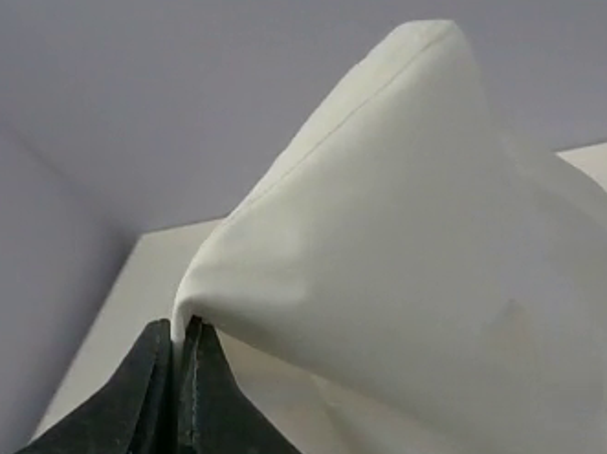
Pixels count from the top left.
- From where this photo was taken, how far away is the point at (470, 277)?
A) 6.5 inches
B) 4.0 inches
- A
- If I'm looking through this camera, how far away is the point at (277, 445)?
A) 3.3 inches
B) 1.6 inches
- A
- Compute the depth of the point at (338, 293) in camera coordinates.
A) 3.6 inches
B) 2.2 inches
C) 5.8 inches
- C
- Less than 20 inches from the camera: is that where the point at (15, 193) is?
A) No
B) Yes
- A
